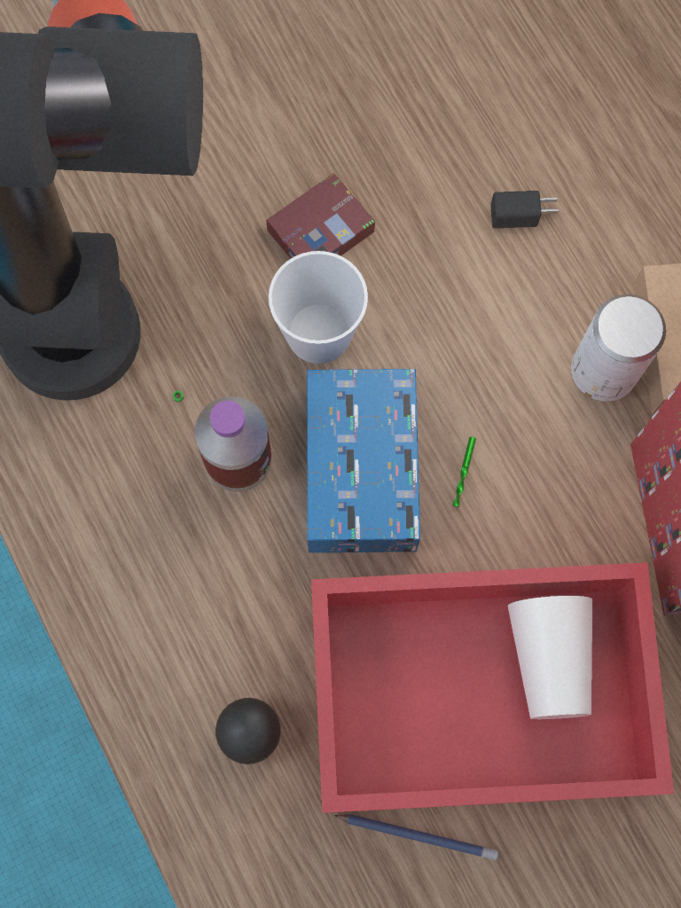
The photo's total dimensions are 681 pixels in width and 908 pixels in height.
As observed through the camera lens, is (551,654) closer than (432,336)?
Yes

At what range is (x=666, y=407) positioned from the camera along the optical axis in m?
1.15

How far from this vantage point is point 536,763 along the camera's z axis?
120.1 cm

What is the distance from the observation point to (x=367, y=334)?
131.3 centimetres

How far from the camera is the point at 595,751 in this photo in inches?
47.40

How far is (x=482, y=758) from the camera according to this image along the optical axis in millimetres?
1202

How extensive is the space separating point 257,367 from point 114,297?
0.530 ft

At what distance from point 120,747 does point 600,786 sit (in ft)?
1.41

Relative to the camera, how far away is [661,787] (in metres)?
1.13

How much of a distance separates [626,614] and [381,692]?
236 millimetres

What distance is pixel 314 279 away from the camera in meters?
1.27

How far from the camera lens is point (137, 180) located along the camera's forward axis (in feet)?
4.45

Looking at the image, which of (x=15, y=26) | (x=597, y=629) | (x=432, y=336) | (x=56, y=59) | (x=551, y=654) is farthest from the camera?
(x=15, y=26)

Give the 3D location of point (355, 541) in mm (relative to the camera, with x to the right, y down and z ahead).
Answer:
(13, 80, 1203)

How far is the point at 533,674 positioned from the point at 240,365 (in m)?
0.41

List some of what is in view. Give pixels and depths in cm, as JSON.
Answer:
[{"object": "box", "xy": [362, 461], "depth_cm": 121.6}]

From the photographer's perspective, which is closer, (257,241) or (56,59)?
(56,59)

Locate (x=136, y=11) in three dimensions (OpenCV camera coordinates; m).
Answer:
(-0.217, -0.472, 1.409)
